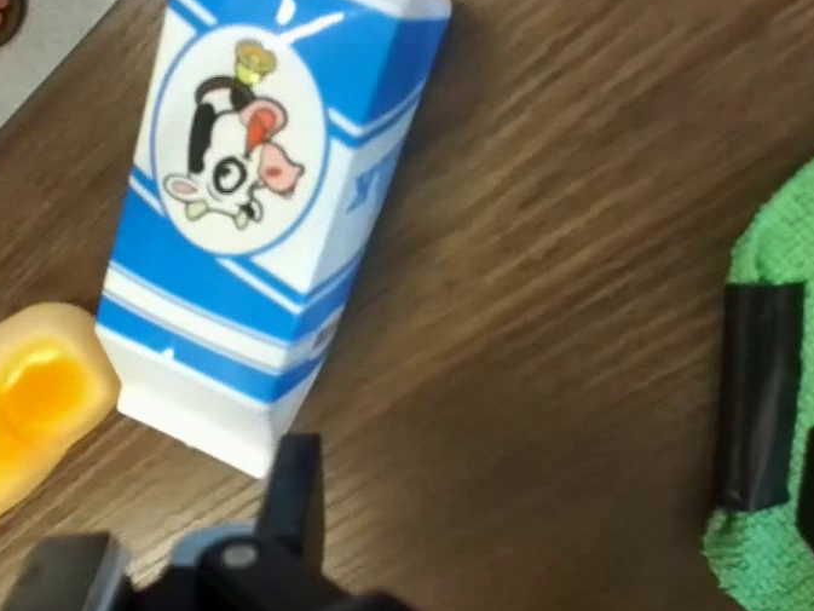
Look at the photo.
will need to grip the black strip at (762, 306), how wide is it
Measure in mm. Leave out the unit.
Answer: 15
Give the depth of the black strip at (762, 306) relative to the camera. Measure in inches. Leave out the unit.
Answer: 6.9
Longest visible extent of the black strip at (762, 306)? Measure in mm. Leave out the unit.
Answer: 48
